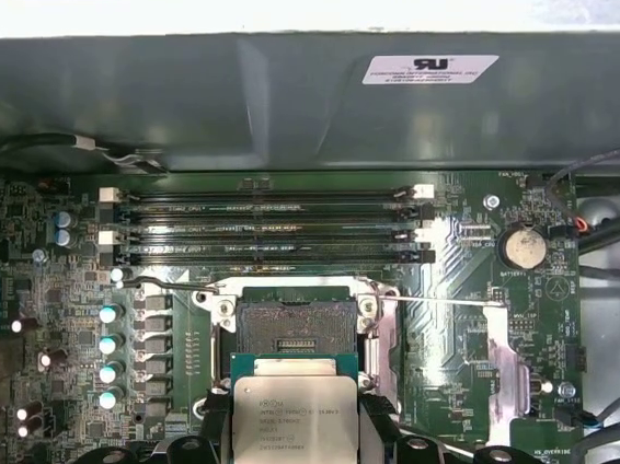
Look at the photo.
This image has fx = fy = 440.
farther from viewpoint the coin battery vs the cpu:
coin battery
the socket depth from viewpoint (cm):
21.4
the coin battery breadth (cm):
2.3
point-to-point distance the cpu located at (295, 431)–the socket located at (298, 327) (cm):
7.0
